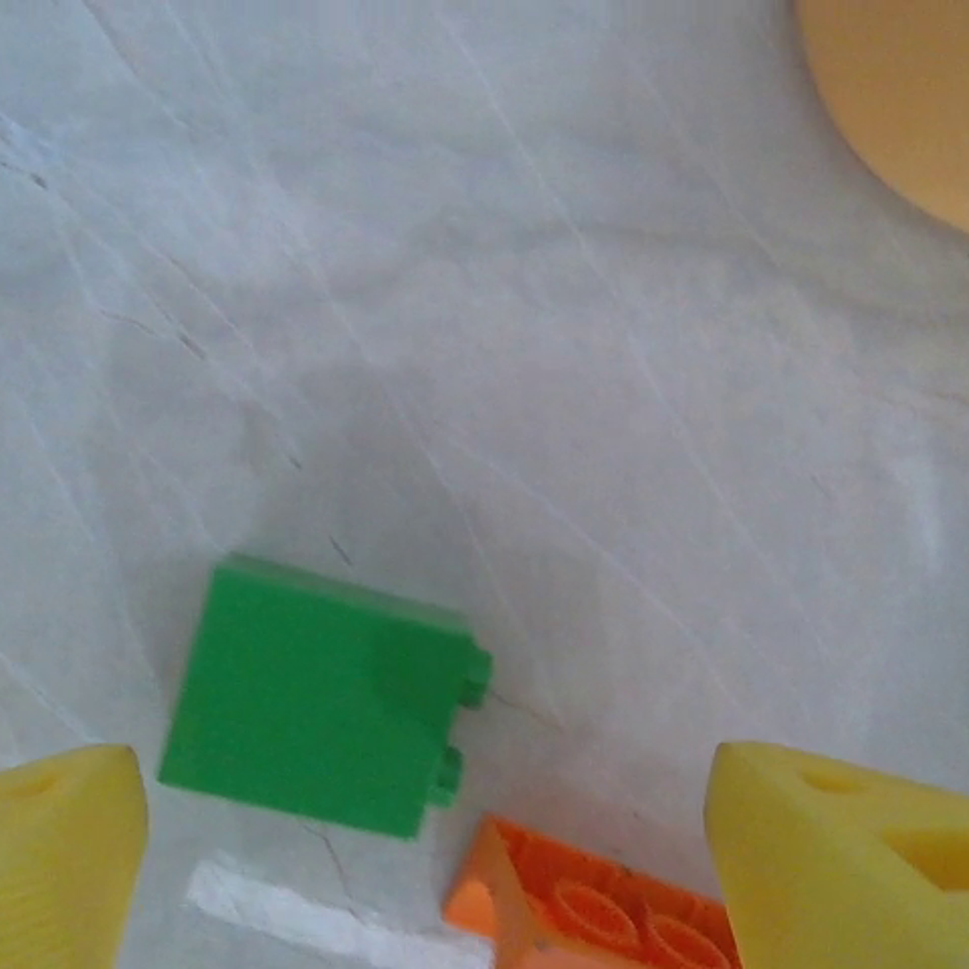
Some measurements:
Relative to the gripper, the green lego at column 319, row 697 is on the left.
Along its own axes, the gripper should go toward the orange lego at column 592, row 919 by 0.03 m to the right and 0.04 m down.
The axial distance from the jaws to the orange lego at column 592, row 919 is 0.01 m.
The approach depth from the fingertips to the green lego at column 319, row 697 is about 0.02 m.
